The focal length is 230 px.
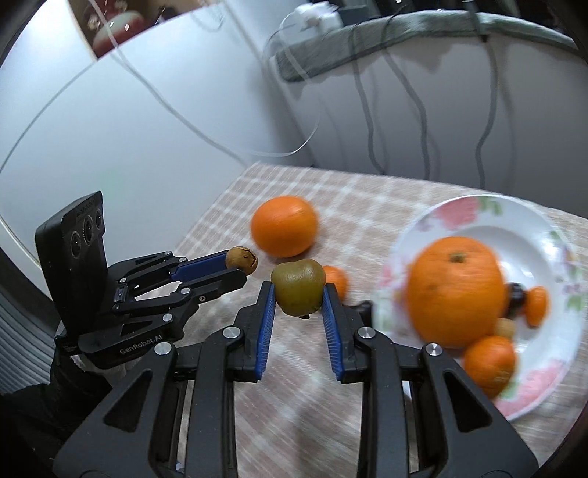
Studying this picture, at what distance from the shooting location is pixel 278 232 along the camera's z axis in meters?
0.219

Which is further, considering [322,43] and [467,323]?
[322,43]

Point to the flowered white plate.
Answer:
[550, 264]

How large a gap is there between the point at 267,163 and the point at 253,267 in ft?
1.273

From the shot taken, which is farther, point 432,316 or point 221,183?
point 221,183

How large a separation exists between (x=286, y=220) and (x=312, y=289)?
0.366ft

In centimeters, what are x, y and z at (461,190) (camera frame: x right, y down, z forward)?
(18.6, -4.7, 20.1)

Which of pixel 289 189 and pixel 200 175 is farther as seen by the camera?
pixel 200 175

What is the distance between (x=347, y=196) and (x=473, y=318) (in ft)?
0.686

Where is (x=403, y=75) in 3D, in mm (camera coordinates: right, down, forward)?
(183, -264, 283)

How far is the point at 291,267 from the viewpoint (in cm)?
12.0

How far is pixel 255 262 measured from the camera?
0.596 ft

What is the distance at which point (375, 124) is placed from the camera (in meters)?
0.406

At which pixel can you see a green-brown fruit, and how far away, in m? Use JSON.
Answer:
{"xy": [298, 291], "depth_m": 0.113}

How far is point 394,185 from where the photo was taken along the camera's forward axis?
0.828 feet

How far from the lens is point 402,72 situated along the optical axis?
27.8cm

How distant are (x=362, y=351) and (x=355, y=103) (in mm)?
451

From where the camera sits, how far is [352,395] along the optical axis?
0.131m

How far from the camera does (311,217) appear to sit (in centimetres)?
22.5
